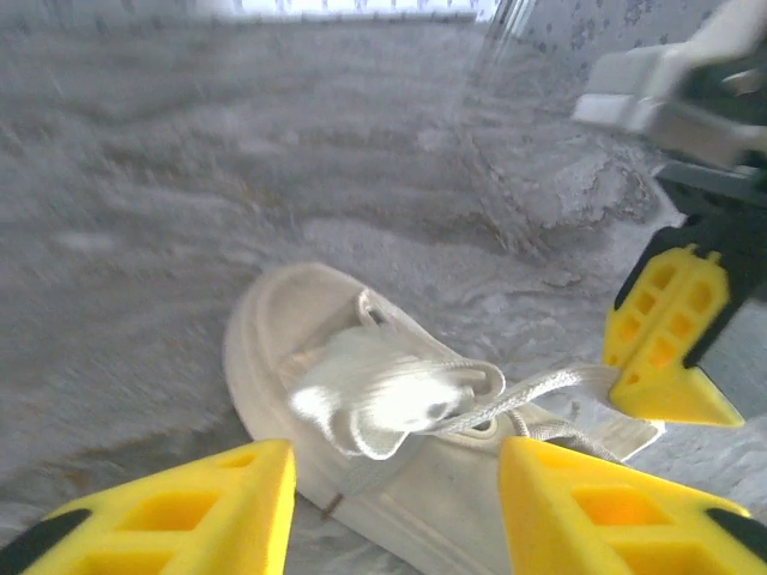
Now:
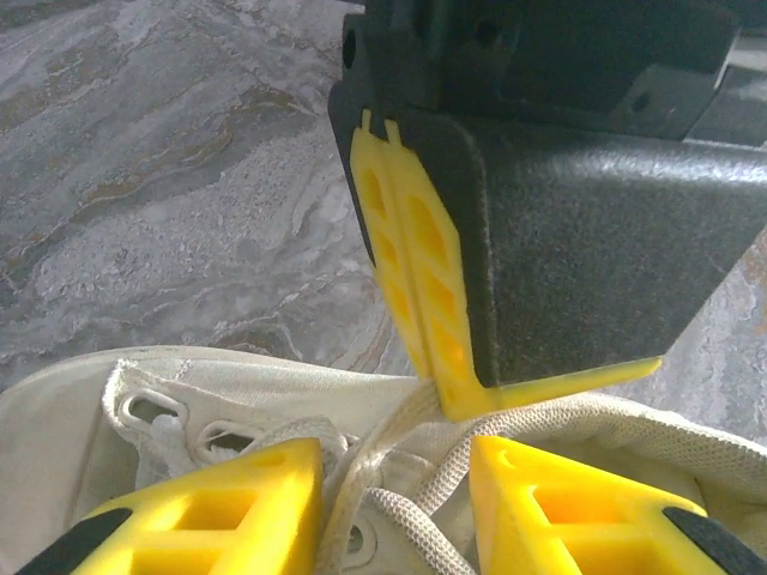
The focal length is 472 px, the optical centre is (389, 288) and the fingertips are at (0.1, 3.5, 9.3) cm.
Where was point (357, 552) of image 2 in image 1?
[483, 431]
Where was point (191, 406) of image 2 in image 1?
[400, 330]
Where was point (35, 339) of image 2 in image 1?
[289, 254]
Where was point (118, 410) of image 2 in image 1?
[363, 307]
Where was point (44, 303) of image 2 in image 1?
[304, 240]
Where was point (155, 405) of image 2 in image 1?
[381, 317]
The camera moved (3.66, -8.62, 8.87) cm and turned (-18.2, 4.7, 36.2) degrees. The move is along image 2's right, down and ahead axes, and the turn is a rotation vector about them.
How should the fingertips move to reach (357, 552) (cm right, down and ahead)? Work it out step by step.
In image 1: (483, 431)
Lens distortion: small
With the camera's turn undone = (483, 431) rotated by (18.2, -4.7, -36.2) degrees = (462, 218)
Parallax in y = 218 - 552 = -334 px
Pixels from centre = 218 - 288 = -70 px
Depth = (focal length · move down - pixels from centre · move ahead) / parallax = (472 · (-8.62) - (-70) · 8.87) / (-334) = (-4068.64 - (-620.9)) / (-334) = -3447.74 / (-334) = 10.3 cm
Right of the camera = (x - centre x) · depth / focal length = (357 - 389) · 10.3 / 472 = -0.7 cm
Down from the camera = (y - centre y) · depth / focal length = (552 - 288) · 10.3 / 472 = 5.8 cm
Offset = (right, down, depth) - fingertips = (-0.7, 5.8, 10.3) - (0.1, 3.5, 9.3) = (-0.8, 2.3, 1.0) cm
Between the fingers? no
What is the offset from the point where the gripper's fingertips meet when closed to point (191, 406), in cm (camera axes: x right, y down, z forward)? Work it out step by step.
In image 1: (400, 330)
Lens distortion: small
With the camera's turn undone = (400, 330) rotated by (18.2, -4.7, -36.2) degrees = (340, 185)
Parallax in y = 185 - 406 = -221 px
Pixels from centre = 185 - 288 = -103 px
Depth = (focal length · move down - pixels from centre · move ahead) / parallax = (472 · (-8.62) - (-103) · 8.87) / (-221) = (-4068.64 - (-913.61)) / (-221) = -3155.03 / (-221) = 14.3 cm
Right of the camera = (x - centre x) · depth / focal length = (191 - 389) · 14.3 / 472 = -6.0 cm
Down from the camera = (y - centre y) · depth / focal length = (406 - 288) · 14.3 / 472 = 3.6 cm
Offset = (right, down, depth) - fingertips = (-6.0, 3.6, 14.3) - (0.1, 3.5, 9.3) = (-6.1, 0.1, 5.0) cm
Between the fingers? no
